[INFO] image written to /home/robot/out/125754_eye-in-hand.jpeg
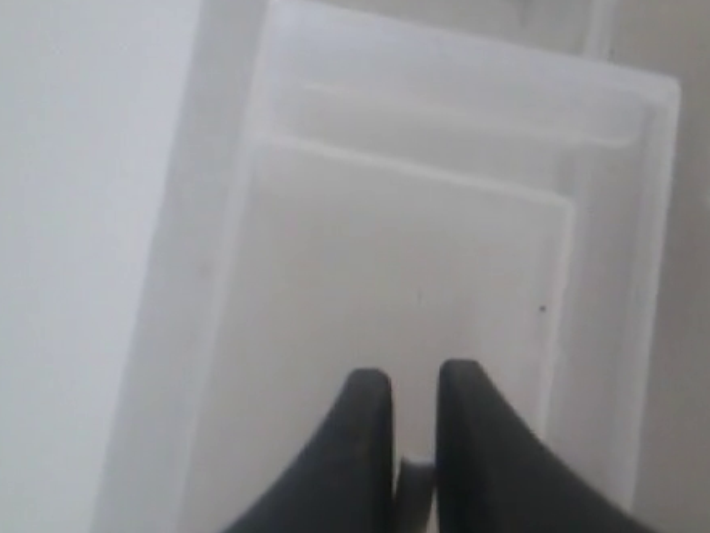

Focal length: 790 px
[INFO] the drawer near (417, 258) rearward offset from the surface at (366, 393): 78mm
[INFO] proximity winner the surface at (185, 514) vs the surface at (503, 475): The surface at (503, 475)
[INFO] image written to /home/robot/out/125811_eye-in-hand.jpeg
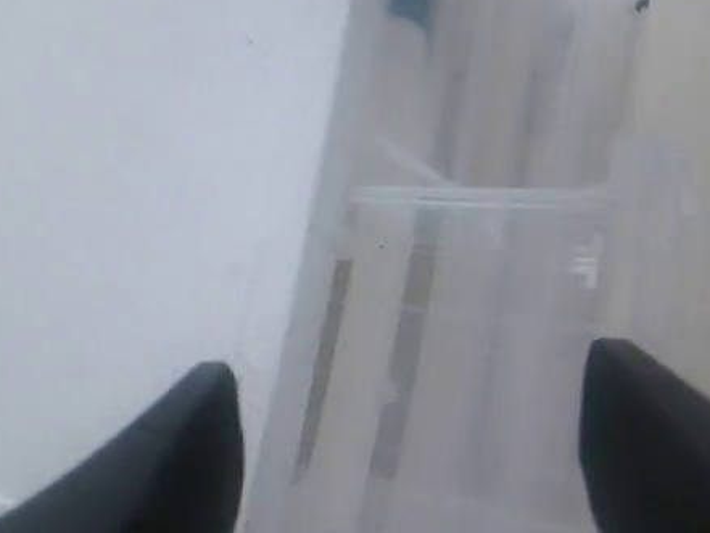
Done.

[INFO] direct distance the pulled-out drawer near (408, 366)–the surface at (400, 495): 58mm
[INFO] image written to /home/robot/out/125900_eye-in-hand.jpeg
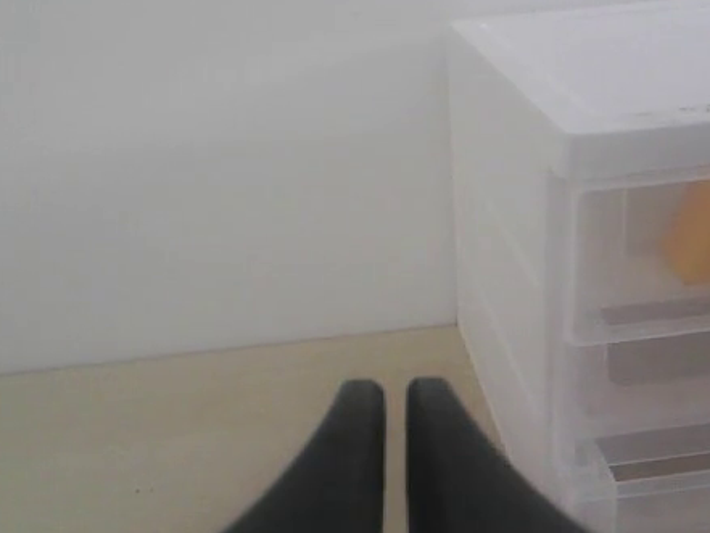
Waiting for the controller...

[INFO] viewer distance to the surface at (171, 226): 577mm
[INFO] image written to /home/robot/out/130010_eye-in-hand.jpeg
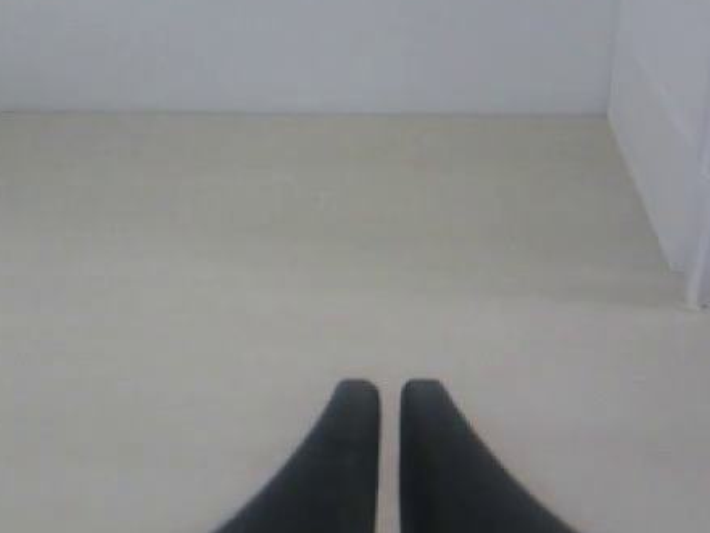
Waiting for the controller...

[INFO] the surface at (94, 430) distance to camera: 389mm
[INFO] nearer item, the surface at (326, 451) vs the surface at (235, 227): The surface at (326, 451)
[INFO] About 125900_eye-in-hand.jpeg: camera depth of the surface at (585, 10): 511mm
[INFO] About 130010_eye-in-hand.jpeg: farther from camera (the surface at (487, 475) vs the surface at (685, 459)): The surface at (685, 459)
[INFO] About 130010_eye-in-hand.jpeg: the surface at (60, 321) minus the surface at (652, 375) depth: 71mm
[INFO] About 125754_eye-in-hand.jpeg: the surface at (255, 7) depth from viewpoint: 191mm
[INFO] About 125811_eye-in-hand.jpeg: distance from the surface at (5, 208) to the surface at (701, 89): 375mm
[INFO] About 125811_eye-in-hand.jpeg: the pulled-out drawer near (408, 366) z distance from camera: 366mm
